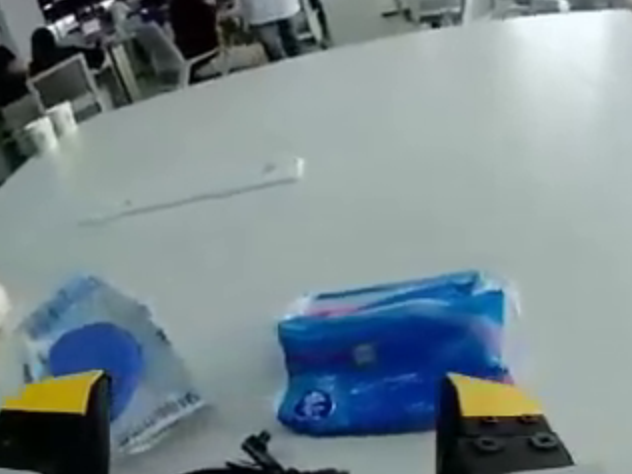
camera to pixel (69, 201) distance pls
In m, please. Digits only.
0.582
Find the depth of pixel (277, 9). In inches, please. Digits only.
85.4
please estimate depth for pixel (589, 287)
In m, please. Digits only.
0.247
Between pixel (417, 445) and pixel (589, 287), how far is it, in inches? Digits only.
6.3
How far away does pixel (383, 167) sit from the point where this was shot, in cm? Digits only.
43.9
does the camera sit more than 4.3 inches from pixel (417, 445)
Yep.
